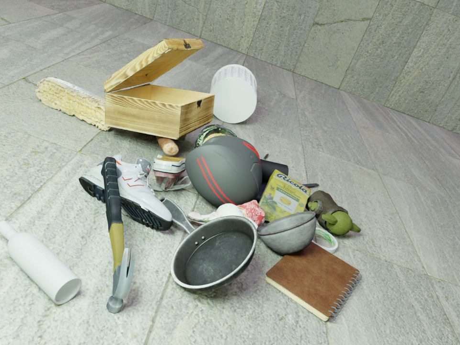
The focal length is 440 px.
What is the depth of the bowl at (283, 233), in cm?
104.8
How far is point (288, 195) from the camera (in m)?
1.171
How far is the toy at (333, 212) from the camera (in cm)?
123.6
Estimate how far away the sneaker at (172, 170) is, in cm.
112.9
